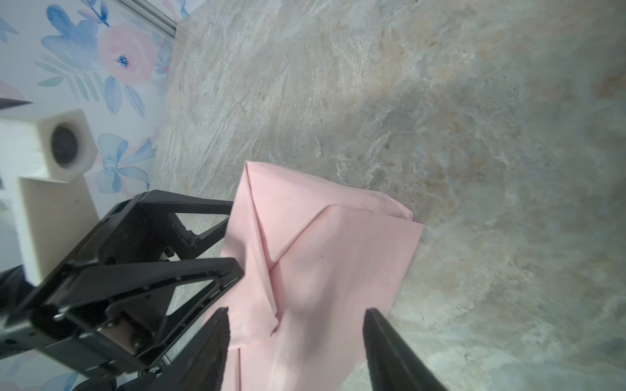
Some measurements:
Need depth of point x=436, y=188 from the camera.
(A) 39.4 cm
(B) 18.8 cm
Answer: (B)
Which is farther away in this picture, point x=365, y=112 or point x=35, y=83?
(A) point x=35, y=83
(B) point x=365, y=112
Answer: (A)
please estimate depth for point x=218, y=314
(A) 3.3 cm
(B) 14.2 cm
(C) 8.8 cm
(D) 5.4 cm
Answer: (C)
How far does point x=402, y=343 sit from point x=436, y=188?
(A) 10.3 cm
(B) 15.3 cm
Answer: (B)
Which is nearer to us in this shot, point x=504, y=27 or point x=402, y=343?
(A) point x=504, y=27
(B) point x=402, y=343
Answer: (B)
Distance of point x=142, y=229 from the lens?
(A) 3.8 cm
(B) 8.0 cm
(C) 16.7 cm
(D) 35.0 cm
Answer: (C)
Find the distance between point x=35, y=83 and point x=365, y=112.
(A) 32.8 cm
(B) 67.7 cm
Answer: (B)
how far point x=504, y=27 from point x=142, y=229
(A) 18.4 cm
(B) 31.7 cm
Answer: (B)
